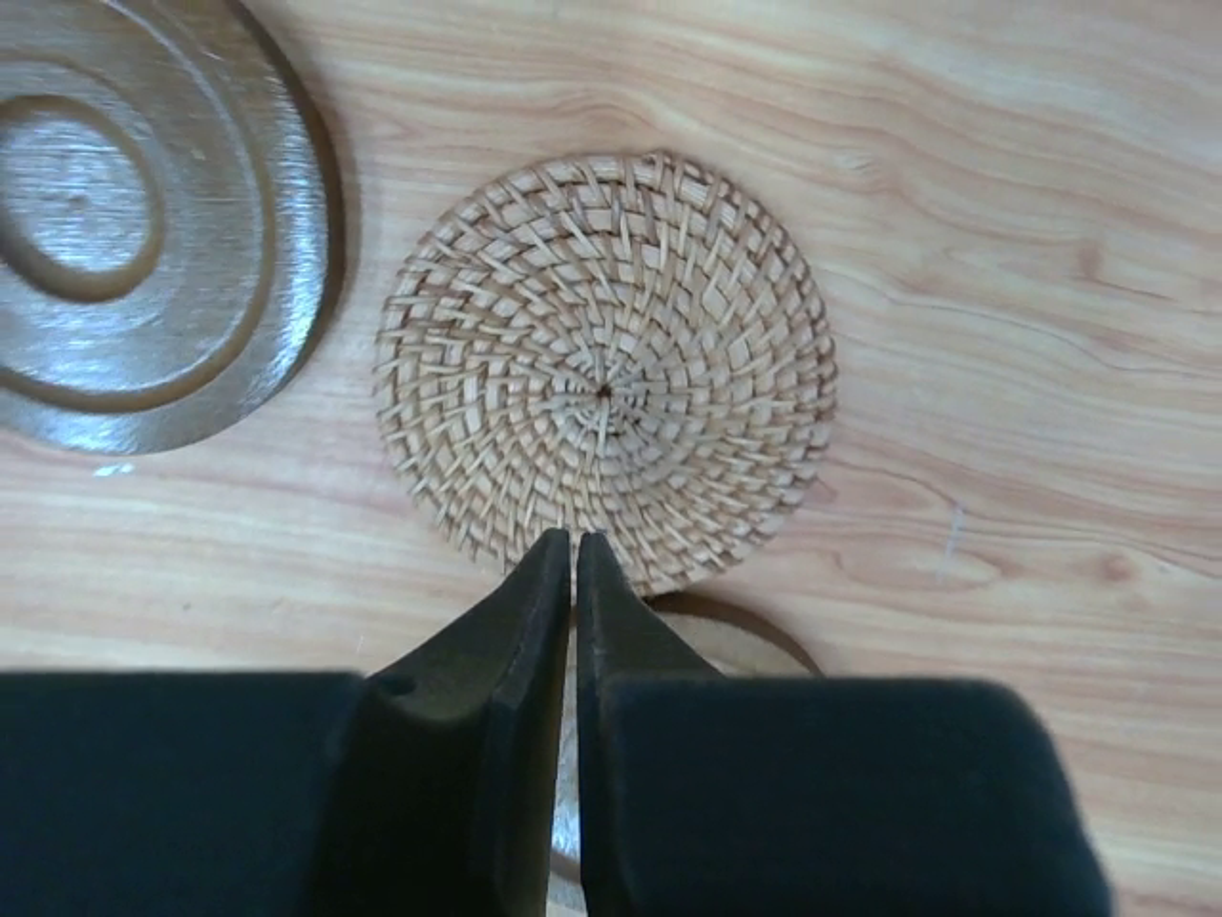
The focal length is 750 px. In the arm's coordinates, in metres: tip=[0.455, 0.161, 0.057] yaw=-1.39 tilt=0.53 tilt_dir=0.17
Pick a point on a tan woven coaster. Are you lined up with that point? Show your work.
Tan woven coaster: pixel (604, 342)
Going straight down, the gripper lands at: (577, 489)
Error right in the image ≈ 0.007 m
Error up in the image ≈ 0.036 m
Image right, in the arm's axes = (cos(yaw), sin(yaw)) = (cos(-1.39), sin(-1.39)) = (0.180, -0.984)
Image up, in the arm's axes = (-sin(yaw), cos(yaw)) = (0.984, 0.180)
Move = error right × image right + error up × image up = 0.007 × (0.180, -0.984) + 0.036 × (0.984, 0.180) = (0.037, 0.000) m
New position = tip + move = (0.455, 0.161) + (0.037, 0.000) = (0.492, 0.161) m
Distance to move = √(0.037² + 0.000²) = 0.037 m
Lined up (within 0.02 m)? 0.037 ≥ 0.02, so no
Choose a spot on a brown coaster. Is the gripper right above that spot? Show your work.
Brown coaster: pixel (172, 234)
Going straight down, the gripper lands at: (577, 489)
Error right in the image ≈ -0.085 m
Error up in the image ≈ 0.060 m
Image right, in the arm's axes = (cos(yaw), sin(yaw)) = (cos(-1.39), sin(-1.39)) = (0.180, -0.984)
Image up, in the arm's axes = (-sin(yaw), cos(yaw)) = (0.984, 0.180)
Move = error right × image right + error up × image up = -0.085 × (0.180, -0.984) + 0.060 × (0.984, 0.180) = (0.044, 0.094) m
New position = tip + move = (0.455, 0.161) + (0.044, 0.094) = (0.499, 0.255) m
Distance to move = √(0.044² + 0.094²) = 0.104 m
Lined up (within 0.02 m)? 0.104 ≥ 0.02, so no
